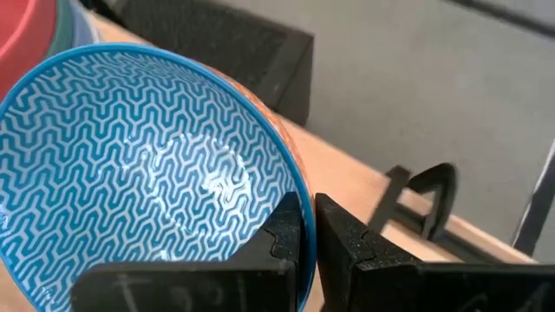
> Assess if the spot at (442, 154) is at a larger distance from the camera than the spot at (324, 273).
Yes.
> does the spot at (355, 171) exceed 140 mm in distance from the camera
Yes.
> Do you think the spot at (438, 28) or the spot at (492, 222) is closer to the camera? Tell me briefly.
Closer: the spot at (492, 222)
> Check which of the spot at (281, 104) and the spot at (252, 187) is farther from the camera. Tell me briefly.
That's the spot at (281, 104).
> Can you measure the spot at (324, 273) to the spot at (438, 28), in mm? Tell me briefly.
It comes to 1670 mm.
